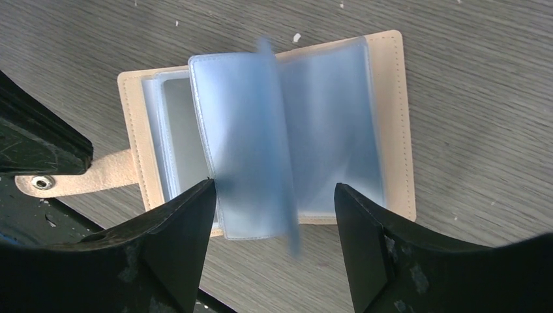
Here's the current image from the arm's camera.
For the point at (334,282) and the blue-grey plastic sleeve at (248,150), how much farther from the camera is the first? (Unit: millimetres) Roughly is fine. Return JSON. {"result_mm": 31}
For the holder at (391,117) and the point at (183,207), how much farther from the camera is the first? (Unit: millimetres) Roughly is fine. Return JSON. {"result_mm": 46}
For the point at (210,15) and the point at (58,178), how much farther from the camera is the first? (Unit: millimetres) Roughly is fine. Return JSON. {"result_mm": 27}
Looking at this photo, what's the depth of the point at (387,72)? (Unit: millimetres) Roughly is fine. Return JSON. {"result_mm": 148}
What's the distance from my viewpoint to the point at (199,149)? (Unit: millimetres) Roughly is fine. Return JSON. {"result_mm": 178}
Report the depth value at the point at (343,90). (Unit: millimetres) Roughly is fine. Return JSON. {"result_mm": 152}
